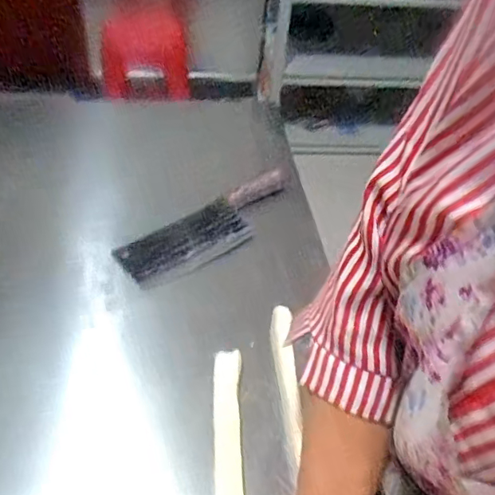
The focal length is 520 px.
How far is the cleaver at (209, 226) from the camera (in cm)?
68.3
